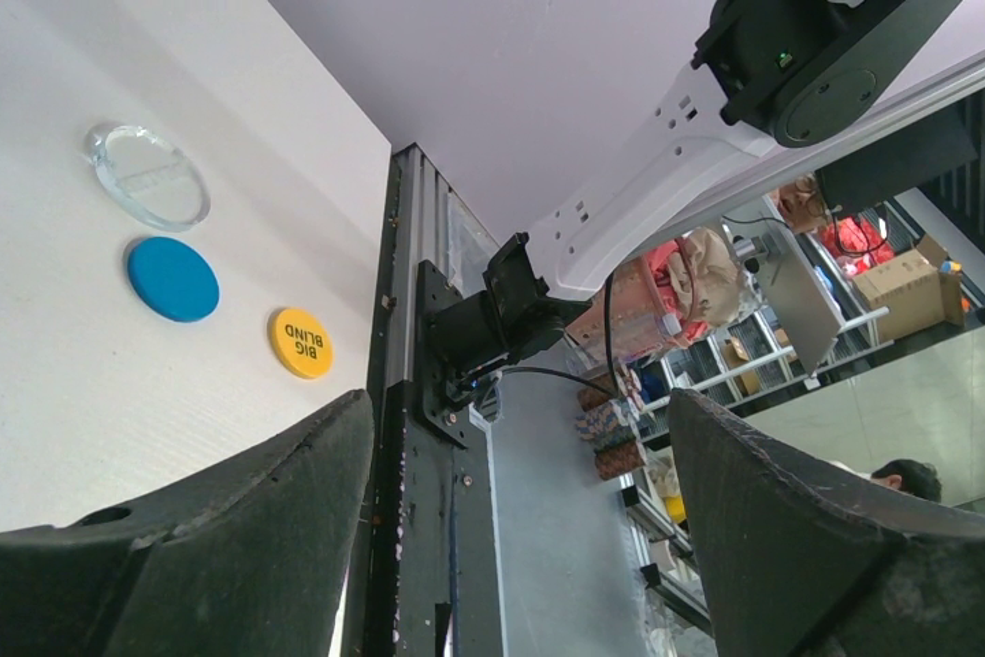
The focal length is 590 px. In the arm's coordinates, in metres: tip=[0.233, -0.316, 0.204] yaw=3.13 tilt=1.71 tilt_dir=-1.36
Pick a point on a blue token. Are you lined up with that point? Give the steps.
Blue token: pixel (171, 274)
Going straight down, the gripper lands at: (50, 621)
Offset right in the picture ≈ -0.053 m, after correcting for the viewing angle (in raw pixels, the point is right of the landing spot)
Offset up in the picture ≈ 0.167 m
Picture right, in the arm's axes = (cos(yaw), sin(yaw)) = (cos(3.13), sin(3.13)) = (-1.000, 0.012)
Picture up, in the arm's axes = (-sin(yaw), cos(yaw)) = (-0.012, -1.000)
Move = offset right * picture right + offset up * picture up = -0.053 * (-1.000, 0.012) + 0.167 * (-0.012, -1.000) = (0.051, -0.168) m
Target = tip + move = (0.233, -0.316) + (0.051, -0.168) = (0.284, -0.484) m
Length of the move = sqrt(0.051^2 + (-0.168)^2) = 0.176 m
Lined up (within 0.02 m)? 0.176 >= 0.02, so no
